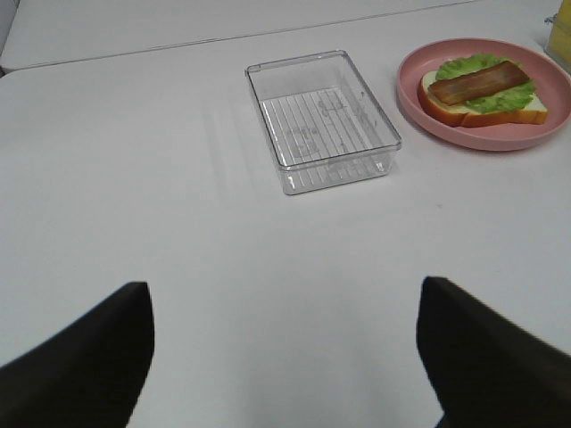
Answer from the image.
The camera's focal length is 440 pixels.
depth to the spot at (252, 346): 36.7 centimetres
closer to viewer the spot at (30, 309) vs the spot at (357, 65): the spot at (30, 309)
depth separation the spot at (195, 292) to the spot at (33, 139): 14.6 centimetres
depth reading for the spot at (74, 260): 42.8 centimetres
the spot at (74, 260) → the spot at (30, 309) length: 5.6 centimetres
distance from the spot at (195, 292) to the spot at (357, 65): 40.7 centimetres
